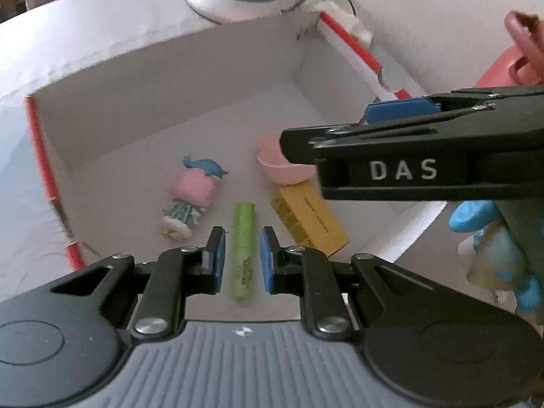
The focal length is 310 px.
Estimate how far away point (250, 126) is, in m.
0.317
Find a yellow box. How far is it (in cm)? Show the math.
Position in the image: (299, 206)
Edge pixels: (286, 186), (331, 254)
Size in the image = √((331 − 286)² + (254 − 186)²) = 82 px
Real size ≈ 6.7 cm
Distance from the camera = focal length × real size / size in the image = 310 × 6.7 / 82 = 25.3 cm
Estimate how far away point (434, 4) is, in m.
0.376
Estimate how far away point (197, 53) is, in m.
0.242
